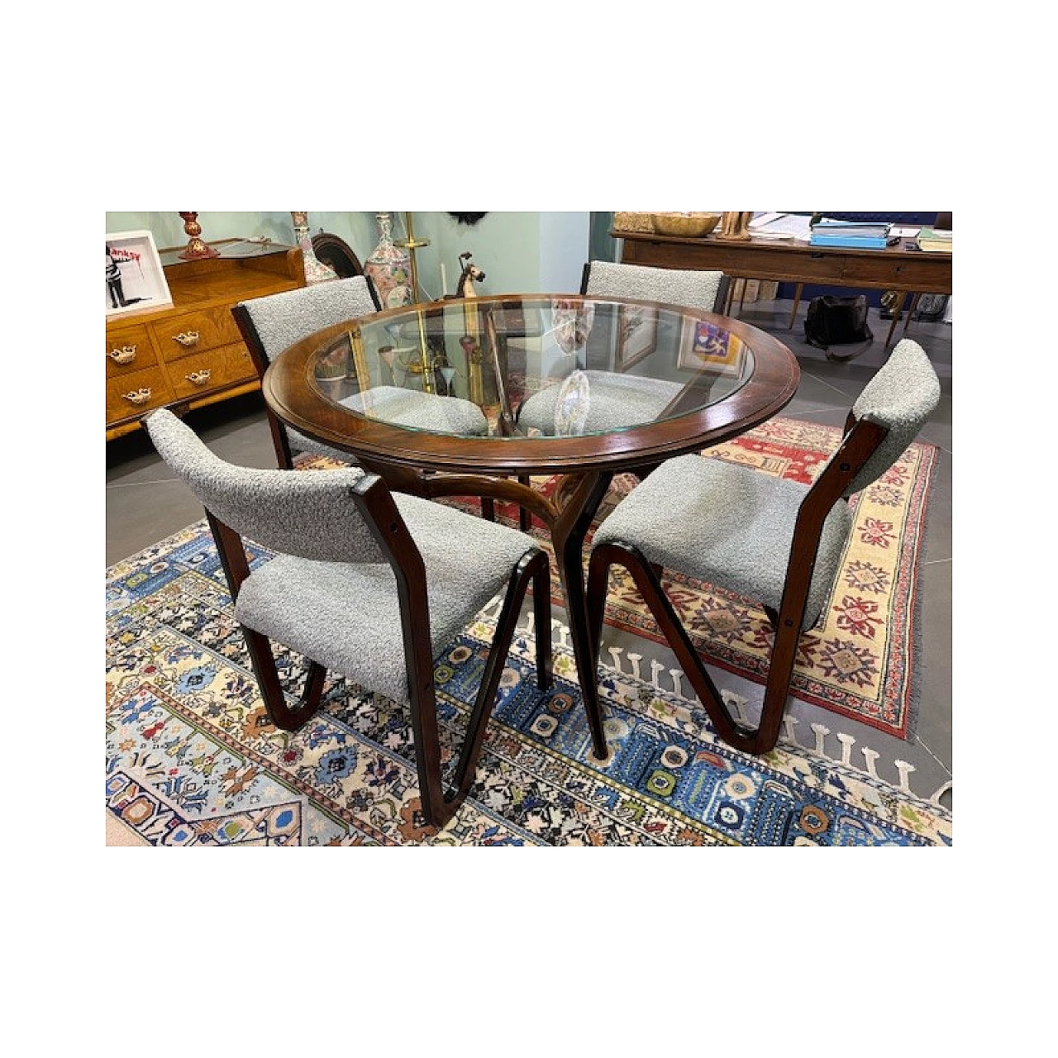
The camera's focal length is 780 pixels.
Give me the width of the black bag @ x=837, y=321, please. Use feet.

1.1

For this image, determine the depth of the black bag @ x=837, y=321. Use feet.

14.0

